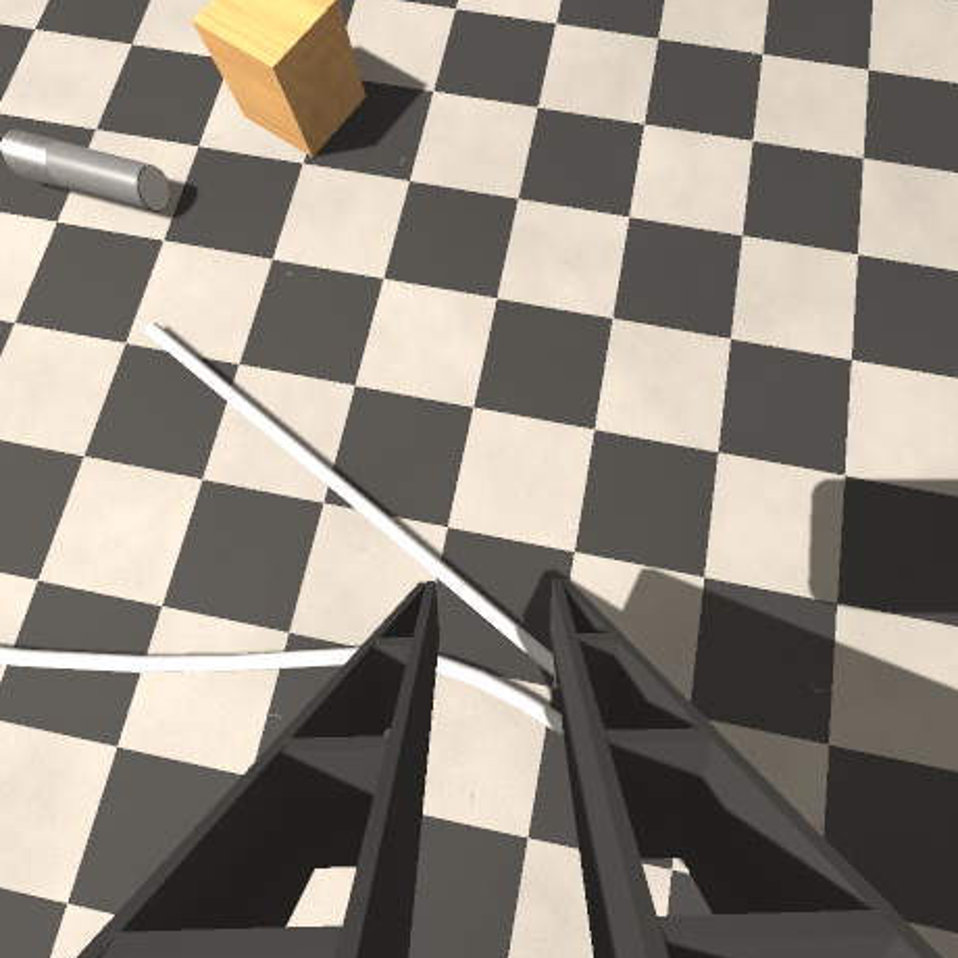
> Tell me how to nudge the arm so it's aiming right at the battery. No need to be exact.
13 cm to the left / 10 cm up
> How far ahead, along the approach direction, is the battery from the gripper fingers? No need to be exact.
About 10 cm
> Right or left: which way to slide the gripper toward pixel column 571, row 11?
Right
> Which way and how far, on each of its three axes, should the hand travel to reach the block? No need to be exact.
6 cm to the left / 13 cm up / 10 cm forward
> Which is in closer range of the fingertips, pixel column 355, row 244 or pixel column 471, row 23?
Pixel column 355, row 244
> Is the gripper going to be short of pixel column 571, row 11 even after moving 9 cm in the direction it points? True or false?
True
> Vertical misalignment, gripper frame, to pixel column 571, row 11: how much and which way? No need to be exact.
16 cm up
